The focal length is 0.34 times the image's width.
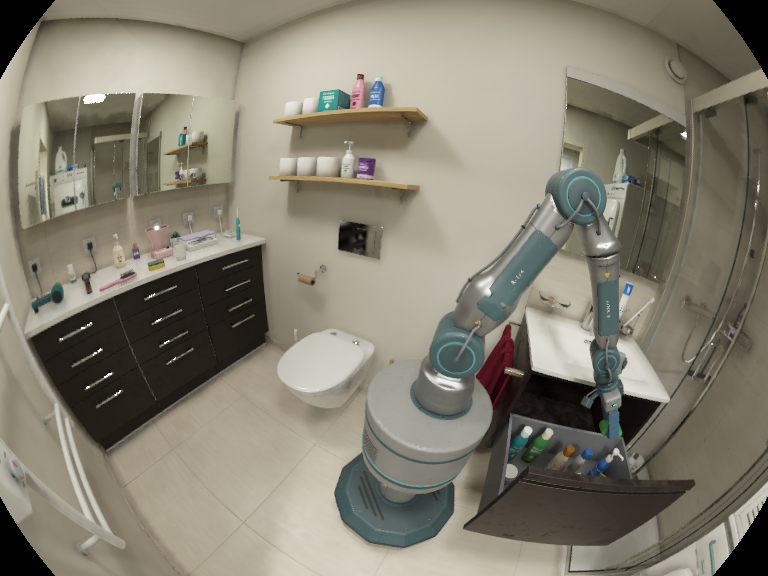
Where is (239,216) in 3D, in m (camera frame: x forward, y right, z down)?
(1.687, -1.061, -0.525)

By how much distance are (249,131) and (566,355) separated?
86.46 inches

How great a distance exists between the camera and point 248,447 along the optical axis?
1.117 m

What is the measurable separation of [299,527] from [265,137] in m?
2.132

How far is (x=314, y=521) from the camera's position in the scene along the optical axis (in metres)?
0.822

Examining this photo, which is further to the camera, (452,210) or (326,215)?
(326,215)

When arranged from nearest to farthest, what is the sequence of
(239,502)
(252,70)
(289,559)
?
(289,559), (239,502), (252,70)

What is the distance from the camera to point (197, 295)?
1.247m

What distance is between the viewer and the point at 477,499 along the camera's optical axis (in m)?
0.971

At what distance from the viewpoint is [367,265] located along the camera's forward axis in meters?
1.359

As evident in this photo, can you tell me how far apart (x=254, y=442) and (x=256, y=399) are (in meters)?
0.335

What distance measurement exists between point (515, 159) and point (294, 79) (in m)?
1.303

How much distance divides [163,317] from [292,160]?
1075 millimetres

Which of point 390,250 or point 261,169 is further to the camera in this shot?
point 261,169

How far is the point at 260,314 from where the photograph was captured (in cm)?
177.9

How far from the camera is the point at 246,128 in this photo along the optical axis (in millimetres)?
1410

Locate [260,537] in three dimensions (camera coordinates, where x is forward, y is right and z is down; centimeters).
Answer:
(68.2, -53.6, 108.2)

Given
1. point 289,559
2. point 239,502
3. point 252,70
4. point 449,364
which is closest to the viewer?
point 449,364

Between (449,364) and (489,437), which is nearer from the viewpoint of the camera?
(449,364)

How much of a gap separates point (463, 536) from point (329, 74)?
2393 mm

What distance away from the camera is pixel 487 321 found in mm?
493

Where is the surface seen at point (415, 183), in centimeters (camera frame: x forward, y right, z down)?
(111.1, 14.1, -46.8)

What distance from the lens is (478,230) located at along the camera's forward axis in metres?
1.064
